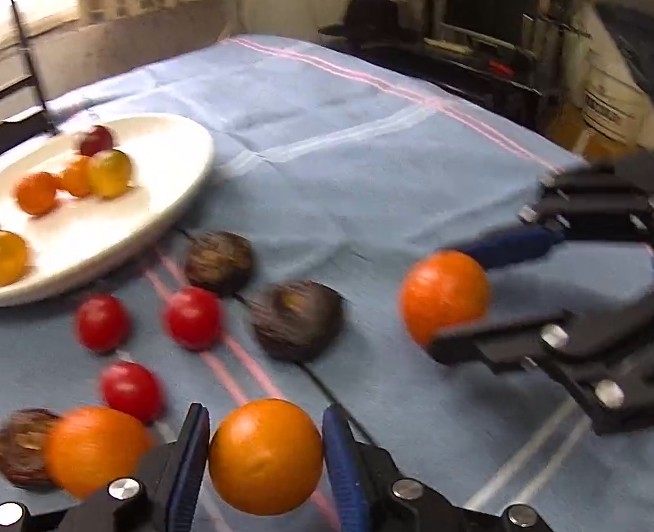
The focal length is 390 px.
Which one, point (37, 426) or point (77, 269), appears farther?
point (77, 269)

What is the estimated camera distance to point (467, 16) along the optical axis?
1215mm

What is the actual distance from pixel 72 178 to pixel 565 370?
1.114ft

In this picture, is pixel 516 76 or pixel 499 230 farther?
pixel 516 76

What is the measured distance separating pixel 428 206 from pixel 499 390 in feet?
0.493

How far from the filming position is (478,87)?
0.926 meters

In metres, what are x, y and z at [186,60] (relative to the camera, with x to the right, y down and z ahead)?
(-0.240, -0.389, 0.619)

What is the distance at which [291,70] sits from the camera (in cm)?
52.0

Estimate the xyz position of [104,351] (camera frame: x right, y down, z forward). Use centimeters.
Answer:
(-11.6, 4.3, 17.7)

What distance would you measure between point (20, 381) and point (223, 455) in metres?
0.156

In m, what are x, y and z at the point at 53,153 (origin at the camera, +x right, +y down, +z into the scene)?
(-0.275, -0.129, 0.324)

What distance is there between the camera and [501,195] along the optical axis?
295mm

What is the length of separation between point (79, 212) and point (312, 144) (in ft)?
0.698

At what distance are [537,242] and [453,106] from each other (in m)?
0.320

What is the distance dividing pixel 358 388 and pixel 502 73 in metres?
1.026

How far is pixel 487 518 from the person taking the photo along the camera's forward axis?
6.9 centimetres

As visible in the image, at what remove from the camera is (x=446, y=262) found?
15.0 centimetres

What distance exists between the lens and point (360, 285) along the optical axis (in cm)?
21.9

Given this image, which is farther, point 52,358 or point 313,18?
point 313,18

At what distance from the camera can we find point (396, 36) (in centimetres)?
112.7

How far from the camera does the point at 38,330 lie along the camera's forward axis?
7.39 inches

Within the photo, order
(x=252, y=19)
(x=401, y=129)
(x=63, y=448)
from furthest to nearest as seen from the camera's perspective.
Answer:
(x=252, y=19) → (x=401, y=129) → (x=63, y=448)

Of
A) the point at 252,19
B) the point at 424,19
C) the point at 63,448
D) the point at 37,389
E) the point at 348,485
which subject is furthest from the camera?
the point at 424,19
